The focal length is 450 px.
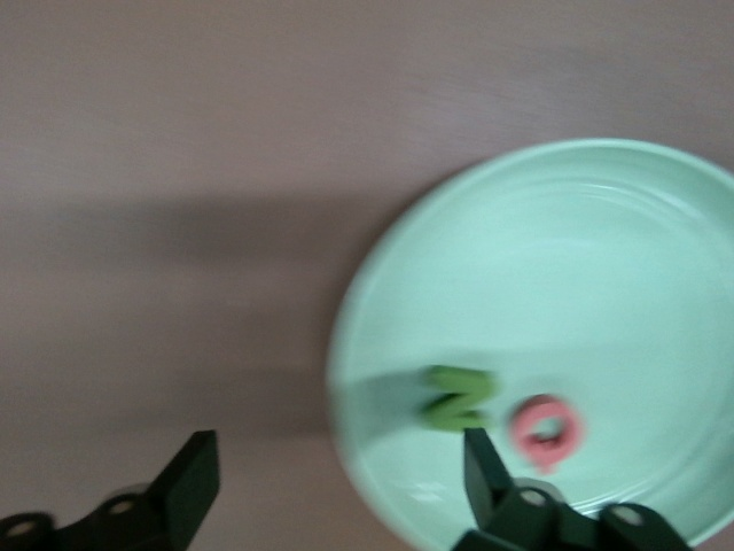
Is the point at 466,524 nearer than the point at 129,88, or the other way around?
the point at 129,88

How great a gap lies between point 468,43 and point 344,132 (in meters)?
0.061

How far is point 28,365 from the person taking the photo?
0.210 meters

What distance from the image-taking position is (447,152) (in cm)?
18.7

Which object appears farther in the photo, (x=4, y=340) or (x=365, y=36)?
(x=4, y=340)

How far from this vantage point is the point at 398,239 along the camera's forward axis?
0.558 feet

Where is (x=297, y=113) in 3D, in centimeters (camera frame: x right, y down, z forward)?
(-3.0, -6.9, 18.5)

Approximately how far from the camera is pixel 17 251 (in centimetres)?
19.8

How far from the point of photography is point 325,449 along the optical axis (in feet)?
0.713

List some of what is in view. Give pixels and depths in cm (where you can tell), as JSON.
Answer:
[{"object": "red ring", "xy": [548, 431]}, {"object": "pale green plate", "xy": [596, 264], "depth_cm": 19.2}]

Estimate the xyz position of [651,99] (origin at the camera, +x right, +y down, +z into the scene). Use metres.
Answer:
(0.117, -0.074, 0.182)

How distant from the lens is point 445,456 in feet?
0.688

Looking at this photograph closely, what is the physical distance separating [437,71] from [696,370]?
17.7 cm

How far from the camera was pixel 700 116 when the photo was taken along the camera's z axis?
0.601 feet

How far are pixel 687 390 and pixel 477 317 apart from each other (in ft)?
0.344

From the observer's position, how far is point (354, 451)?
7.46 inches

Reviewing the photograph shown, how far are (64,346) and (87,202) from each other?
0.070 metres
